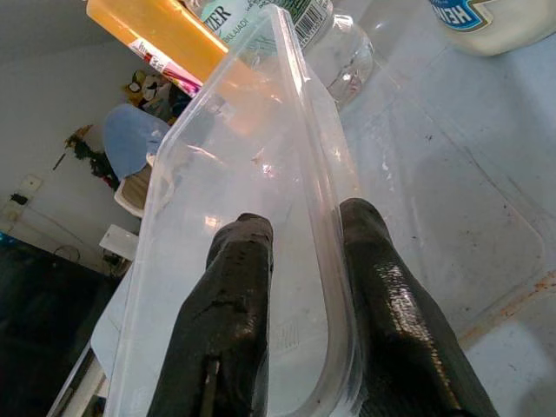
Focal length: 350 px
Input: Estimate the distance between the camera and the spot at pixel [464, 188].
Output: 125 mm
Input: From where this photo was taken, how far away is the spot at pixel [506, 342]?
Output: 93 mm
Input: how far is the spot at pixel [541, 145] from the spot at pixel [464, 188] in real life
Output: 26 mm
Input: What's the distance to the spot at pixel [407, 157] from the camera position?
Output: 153 mm
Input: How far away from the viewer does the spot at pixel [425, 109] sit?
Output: 158 mm
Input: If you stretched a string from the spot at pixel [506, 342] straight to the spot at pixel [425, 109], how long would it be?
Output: 103 mm
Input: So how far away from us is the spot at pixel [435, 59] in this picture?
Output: 171 mm
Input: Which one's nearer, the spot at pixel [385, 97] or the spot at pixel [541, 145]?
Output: the spot at pixel [541, 145]
